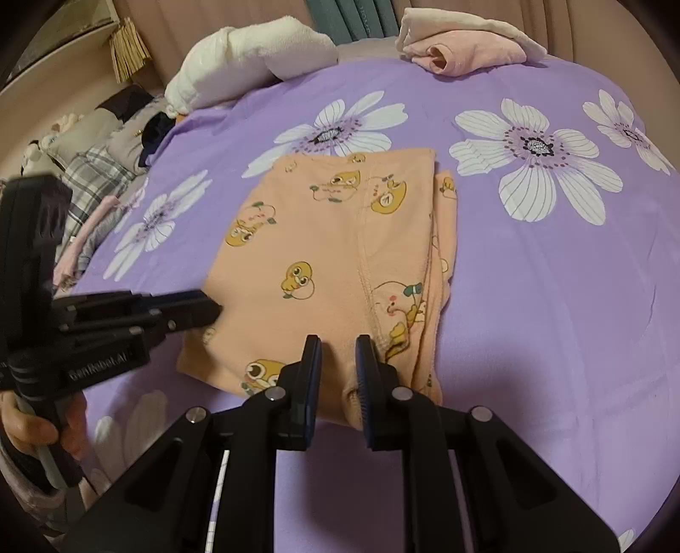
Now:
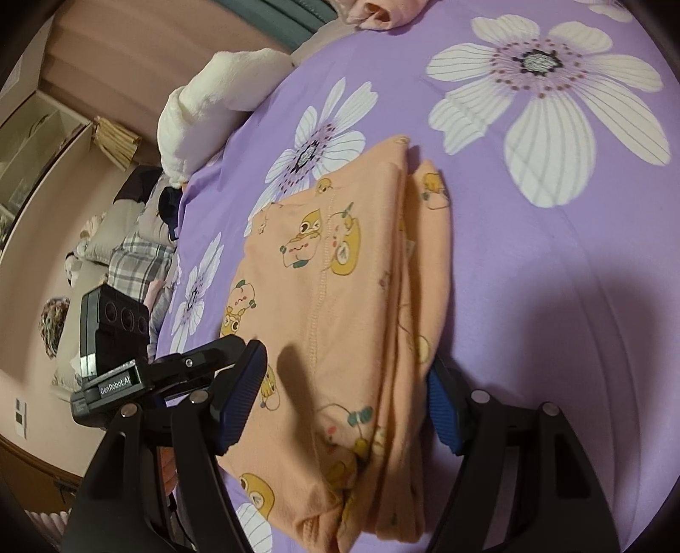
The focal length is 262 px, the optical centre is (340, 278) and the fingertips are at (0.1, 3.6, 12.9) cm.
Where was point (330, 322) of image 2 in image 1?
[378, 236]
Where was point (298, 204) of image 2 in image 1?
[329, 164]
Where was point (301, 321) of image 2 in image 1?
[340, 234]
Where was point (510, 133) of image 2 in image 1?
[505, 178]
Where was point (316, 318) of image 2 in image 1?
[359, 234]
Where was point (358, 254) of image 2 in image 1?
[401, 202]
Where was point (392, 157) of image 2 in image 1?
[431, 156]
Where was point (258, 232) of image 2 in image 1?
[284, 169]
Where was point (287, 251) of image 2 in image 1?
[319, 189]
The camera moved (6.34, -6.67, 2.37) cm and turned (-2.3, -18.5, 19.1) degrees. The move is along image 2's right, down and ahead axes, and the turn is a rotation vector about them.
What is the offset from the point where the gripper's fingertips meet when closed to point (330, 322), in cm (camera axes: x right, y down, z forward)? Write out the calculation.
Same point in image 1: (378, 236)
Lens distortion: small
Corrected for the turn = (378, 236) rotated by (2.3, 18.5, -19.1) degrees = (451, 194)
Shift in y = 194 − 322 = -128 px
Pixels from centre = 194 − 278 = -84 px
Depth = (focal length × move down − pixels from centre × move ahead) ÷ shift = (262 × (-6.67) − (-84) × 2.37) ÷ (-128) = (-1747.54 − (-199.08)) ÷ (-128) = -1548.46 ÷ (-128) = 12.1 cm
Right of the camera = (x − centre x) × depth ÷ focal length = (330 − 340) × 12.1 ÷ 262 = -0.5 cm
Down from the camera = (y − centre y) × depth ÷ focal length = (322 − 278) × 12.1 ÷ 262 = 2.0 cm
From the fingertips = (right, down, depth) − fingertips = (-0.5, 2.0, 12.1) − (0.1, 3.6, 12.9) = (-0.6, -1.6, -0.8) cm
Between the fingers? maybe
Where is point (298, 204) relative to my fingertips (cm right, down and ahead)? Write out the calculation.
Same point in image 1: (329, 164)
Lens distortion: small
Corrected for the turn = (329, 164) rotated by (2.3, 18.5, -19.1) degrees = (374, 145)
Shift in x = 374 − 298 = 76 px
Pixels from centre = 374 − 340 = 34 px
Depth = (focal length × move right − pixels from centre × move ahead) ÷ shift = (262 × 6.34 − 34 × 2.37) ÷ 76 = (1661.08 − 80.58) ÷ 76 = 1580.5 ÷ 76 = 20.8 cm
Right of the camera ≈ -3.5 cm
Down from the camera ≈ -6.1 cm
From the fingertips = (right, down, depth) − fingertips = (-3.5, -6.1, 20.8) − (0.1, 3.6, 12.9) = (-3.6, -9.7, 7.9) cm
Between the fingers? no
